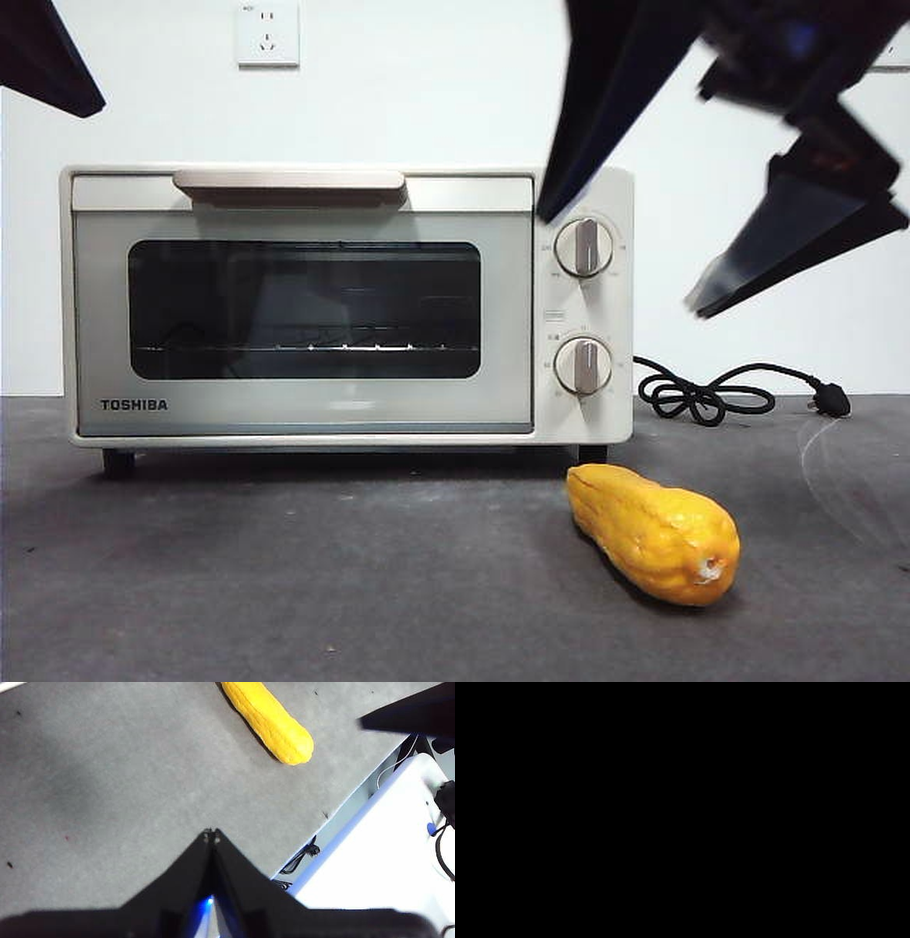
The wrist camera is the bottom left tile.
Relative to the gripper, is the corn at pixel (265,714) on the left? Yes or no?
no

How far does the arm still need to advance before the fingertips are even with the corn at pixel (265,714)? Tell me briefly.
The axial distance from the jaws to the corn at pixel (265,714) is 26.7 cm.

